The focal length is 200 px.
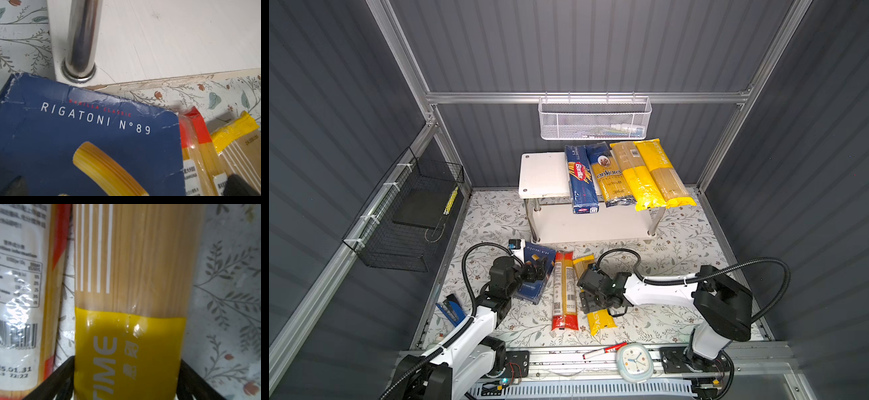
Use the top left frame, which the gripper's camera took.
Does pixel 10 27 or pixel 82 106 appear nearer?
pixel 82 106

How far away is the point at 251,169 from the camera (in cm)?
23.2

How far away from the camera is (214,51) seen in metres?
0.25

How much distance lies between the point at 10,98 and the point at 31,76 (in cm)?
2.1

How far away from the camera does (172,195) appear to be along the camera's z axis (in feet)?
0.49

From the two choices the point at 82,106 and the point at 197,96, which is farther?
the point at 197,96

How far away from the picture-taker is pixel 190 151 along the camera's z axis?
0.20m

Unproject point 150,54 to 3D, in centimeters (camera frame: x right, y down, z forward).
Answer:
(2.2, -4.4, 21.3)

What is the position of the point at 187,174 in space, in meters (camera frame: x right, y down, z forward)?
(0.051, 0.062, 0.191)

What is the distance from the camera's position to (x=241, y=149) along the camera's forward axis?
24.0 cm

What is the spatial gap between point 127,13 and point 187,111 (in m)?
0.14

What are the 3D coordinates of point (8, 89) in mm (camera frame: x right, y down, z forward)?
(-89, -6, 144)

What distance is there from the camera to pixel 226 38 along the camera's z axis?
27.2 centimetres

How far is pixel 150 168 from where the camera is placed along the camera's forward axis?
0.16 metres

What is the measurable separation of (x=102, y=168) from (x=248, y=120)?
0.21m

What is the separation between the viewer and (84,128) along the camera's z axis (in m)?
0.15

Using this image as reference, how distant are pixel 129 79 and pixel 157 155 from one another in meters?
0.07

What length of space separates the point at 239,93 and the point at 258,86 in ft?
0.17

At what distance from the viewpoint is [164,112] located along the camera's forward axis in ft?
0.59

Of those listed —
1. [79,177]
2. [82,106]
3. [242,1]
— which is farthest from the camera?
[242,1]

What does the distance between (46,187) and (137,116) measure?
8.0 cm

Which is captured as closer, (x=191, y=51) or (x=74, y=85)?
(x=74, y=85)

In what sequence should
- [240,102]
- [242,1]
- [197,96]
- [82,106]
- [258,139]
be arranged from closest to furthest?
1. [82,106]
2. [258,139]
3. [197,96]
4. [240,102]
5. [242,1]
